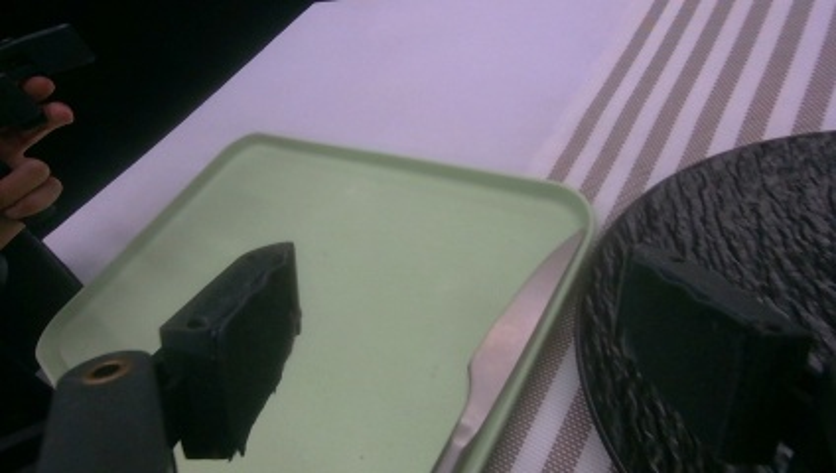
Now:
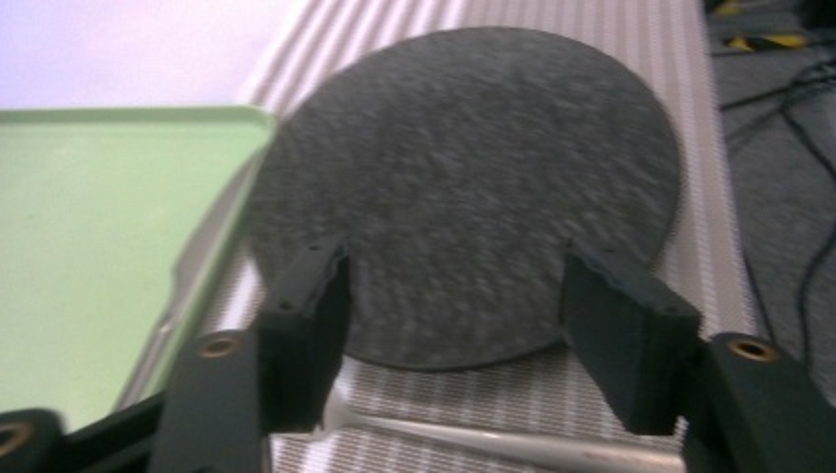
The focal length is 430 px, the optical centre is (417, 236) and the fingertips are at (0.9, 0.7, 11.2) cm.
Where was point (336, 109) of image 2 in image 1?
[684, 213]
